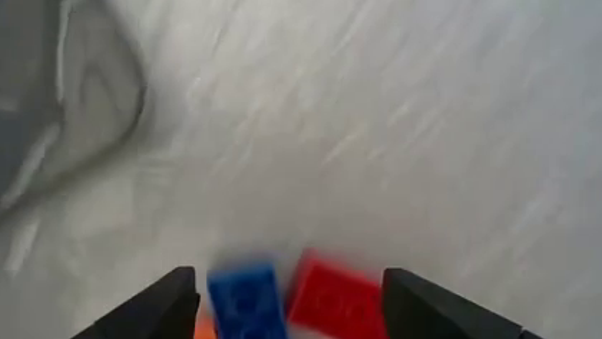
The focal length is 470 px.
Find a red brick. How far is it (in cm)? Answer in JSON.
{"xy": [340, 302], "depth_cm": 21.0}
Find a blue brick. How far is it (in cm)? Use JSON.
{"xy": [251, 329], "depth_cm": 21.6}
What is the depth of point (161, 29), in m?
0.212
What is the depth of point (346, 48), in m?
0.217
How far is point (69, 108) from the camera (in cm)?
21.6
